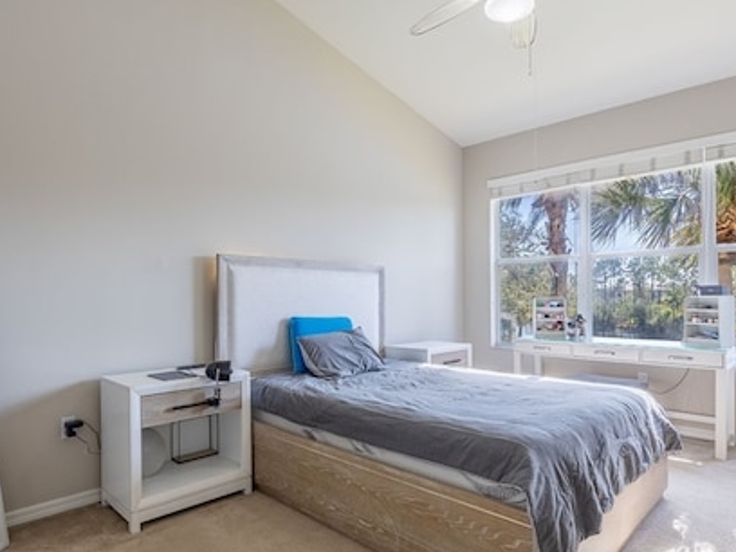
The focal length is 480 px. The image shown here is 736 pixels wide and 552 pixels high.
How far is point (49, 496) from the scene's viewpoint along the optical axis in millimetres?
2473

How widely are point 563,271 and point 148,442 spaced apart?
3.86 meters

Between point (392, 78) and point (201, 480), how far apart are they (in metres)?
3.51

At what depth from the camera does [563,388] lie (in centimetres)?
260

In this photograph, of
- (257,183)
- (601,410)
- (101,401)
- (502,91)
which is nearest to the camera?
(601,410)

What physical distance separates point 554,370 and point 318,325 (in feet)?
8.05

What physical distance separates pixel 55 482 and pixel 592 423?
2.72 meters

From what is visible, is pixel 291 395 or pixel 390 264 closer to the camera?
pixel 291 395

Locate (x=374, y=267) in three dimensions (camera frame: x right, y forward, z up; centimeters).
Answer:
(5, 421, 6)

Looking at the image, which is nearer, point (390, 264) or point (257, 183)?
point (257, 183)

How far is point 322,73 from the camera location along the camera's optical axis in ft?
12.8

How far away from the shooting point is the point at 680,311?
4009mm

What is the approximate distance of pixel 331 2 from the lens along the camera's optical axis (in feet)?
11.5

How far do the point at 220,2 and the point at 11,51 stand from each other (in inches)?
53.5

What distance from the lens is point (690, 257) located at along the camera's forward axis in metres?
3.99

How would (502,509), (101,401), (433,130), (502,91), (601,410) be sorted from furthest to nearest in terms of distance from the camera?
(433,130) > (502,91) > (101,401) > (601,410) > (502,509)

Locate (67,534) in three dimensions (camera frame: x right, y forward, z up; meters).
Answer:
(-1.47, 2.27, -1.27)

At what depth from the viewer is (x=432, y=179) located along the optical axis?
494 centimetres

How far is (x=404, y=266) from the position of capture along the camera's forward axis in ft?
15.1

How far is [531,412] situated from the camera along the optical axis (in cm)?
212

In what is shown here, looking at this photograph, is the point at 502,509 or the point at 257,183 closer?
the point at 502,509

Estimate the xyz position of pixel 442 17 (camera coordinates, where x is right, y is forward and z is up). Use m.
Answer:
(0.39, 2.60, 1.36)

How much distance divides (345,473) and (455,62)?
3221 millimetres
